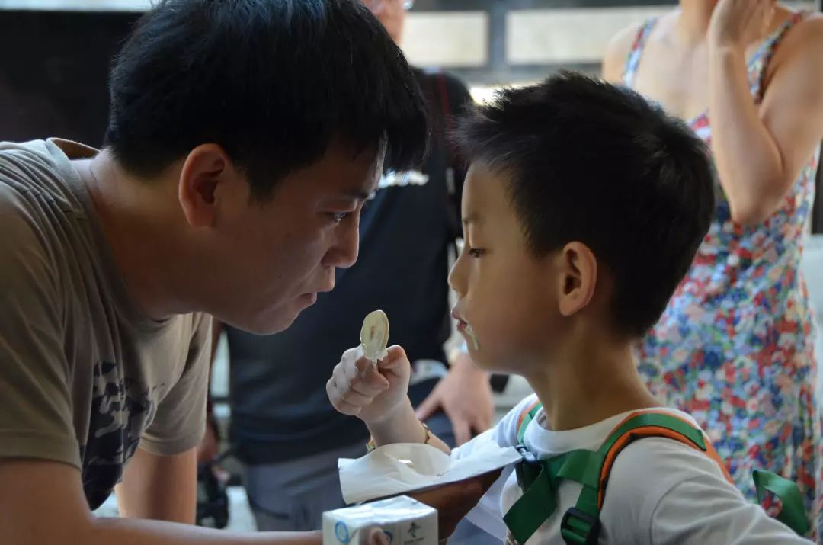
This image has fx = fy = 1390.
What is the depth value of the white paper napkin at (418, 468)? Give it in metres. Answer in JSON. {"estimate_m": 0.994}
